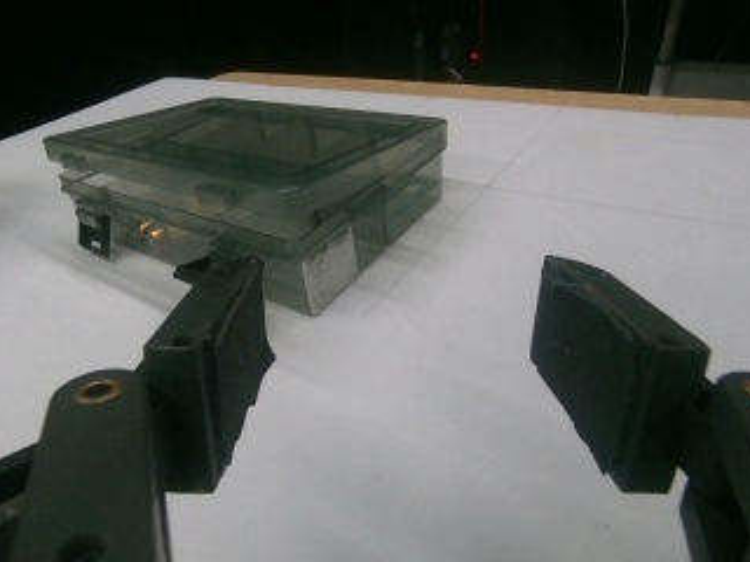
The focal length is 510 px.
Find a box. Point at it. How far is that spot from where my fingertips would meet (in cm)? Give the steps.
Where the fingertips would meet: pixel (400, 310), depth: about 11.2 cm
Box: pixel (221, 179), depth: about 21.5 cm
Ahead = object depth - fingertip depth = 21.5 - 11.2 = 10.3 cm
Right of the fingertips: about -6.7 cm
Down from the fingertips: about -5.0 cm
Straight-line distance = sqrt(ahead^2 + right^2 + down^2) = sqrt(10.3^2 + (-6.7)^2 + (-5.0)^2) = 13.3 cm
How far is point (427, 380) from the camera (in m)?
0.193
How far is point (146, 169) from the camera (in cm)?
24.6
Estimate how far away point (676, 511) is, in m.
0.141
